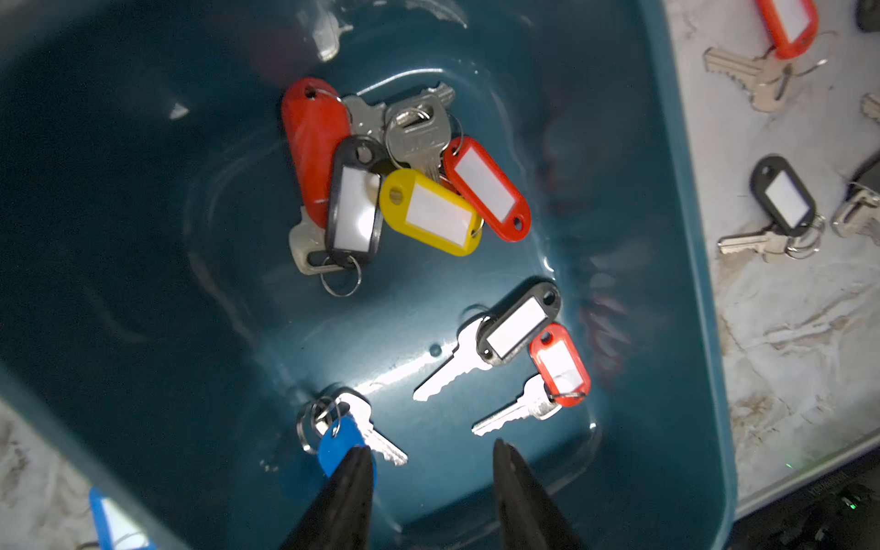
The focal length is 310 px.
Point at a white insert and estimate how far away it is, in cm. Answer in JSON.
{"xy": [438, 216], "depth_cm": 12.1}
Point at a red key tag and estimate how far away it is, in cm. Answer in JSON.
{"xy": [475, 174], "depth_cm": 12.4}
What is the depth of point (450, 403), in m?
0.156
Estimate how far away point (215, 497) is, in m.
0.103
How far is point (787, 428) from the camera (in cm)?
22.1
